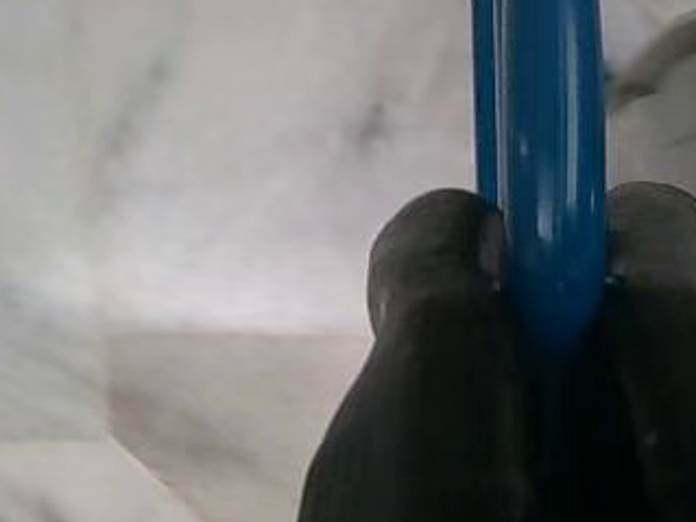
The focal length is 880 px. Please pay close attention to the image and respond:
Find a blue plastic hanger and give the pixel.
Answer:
[548,88]

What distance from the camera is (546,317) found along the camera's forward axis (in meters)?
0.07

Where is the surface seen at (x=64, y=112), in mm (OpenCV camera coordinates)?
(-211, -112, 678)

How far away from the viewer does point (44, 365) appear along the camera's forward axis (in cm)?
73.7

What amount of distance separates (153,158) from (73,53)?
97 millimetres

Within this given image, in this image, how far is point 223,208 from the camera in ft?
2.17

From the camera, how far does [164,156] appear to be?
2.183ft

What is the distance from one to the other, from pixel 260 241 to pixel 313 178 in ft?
0.21

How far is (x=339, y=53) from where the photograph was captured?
62.0 centimetres

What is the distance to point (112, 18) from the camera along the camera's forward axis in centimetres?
65.2

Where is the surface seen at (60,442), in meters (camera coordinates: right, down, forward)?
(-0.230, 0.146, 0.750)

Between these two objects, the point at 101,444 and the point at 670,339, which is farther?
the point at 101,444

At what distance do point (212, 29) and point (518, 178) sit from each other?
59.8cm

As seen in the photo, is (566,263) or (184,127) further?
(184,127)

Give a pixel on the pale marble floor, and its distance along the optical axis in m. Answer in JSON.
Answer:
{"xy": [97, 110], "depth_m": 0.672}

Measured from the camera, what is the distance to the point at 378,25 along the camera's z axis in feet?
2.00

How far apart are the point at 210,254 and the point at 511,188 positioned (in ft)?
2.00

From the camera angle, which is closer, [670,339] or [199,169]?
[670,339]

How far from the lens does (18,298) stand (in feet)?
2.40
